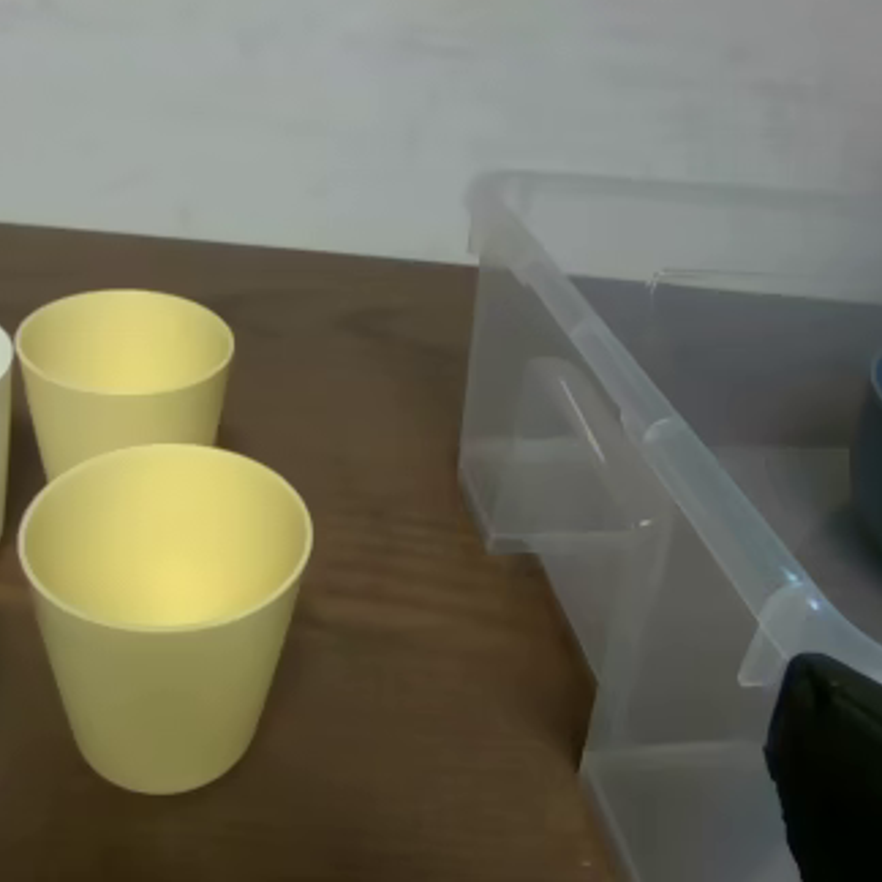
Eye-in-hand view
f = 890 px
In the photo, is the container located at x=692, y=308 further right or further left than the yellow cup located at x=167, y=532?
right

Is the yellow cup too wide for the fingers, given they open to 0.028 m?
yes

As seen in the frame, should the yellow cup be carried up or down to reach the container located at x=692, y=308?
up

